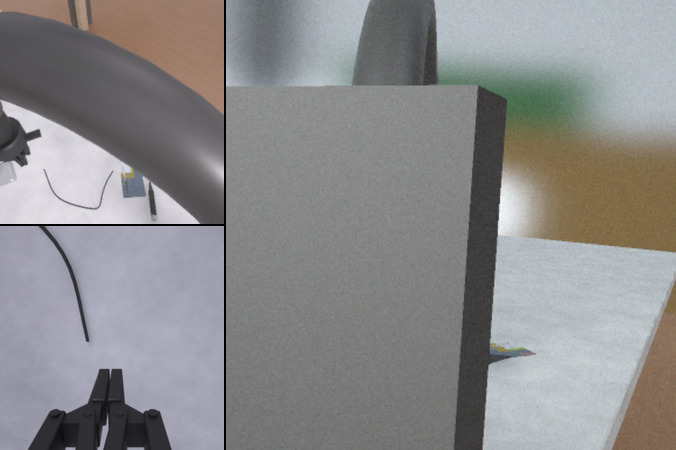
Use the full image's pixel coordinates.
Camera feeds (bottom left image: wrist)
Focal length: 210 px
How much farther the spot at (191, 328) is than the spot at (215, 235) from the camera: 3.7cm.
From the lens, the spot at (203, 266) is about 17.0cm away.
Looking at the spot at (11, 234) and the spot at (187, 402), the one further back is the spot at (187, 402).
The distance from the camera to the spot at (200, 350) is 20.6cm.
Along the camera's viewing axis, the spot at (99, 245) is 16.9cm out.
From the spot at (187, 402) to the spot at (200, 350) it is 7.0cm.
